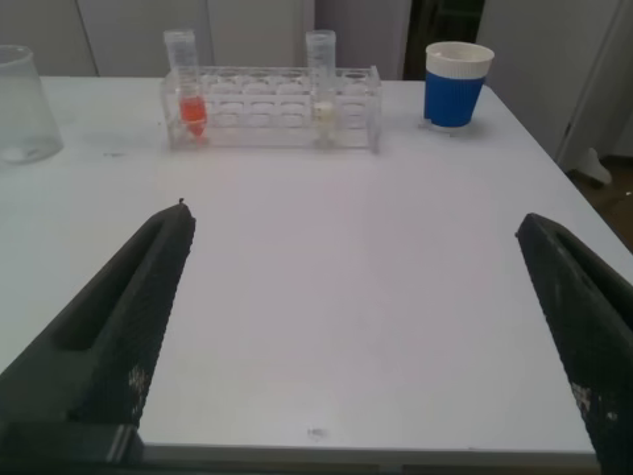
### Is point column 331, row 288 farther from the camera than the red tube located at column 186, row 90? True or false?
false

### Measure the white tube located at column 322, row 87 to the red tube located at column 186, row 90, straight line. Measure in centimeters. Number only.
14.7

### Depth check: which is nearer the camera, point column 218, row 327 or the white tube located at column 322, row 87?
point column 218, row 327

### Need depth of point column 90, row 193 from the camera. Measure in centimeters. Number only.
42.3

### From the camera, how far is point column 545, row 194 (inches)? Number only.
16.7

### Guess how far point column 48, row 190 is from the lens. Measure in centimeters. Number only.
42.4

